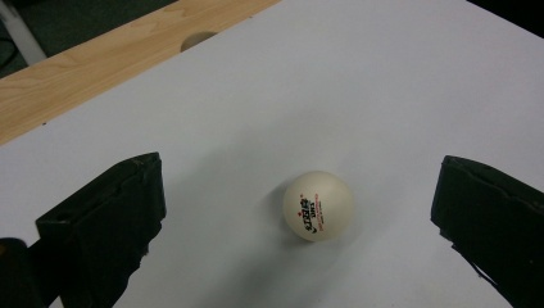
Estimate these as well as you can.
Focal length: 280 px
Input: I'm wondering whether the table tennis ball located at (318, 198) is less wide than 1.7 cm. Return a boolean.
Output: false
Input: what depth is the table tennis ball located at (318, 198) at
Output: approx. 5.7 in
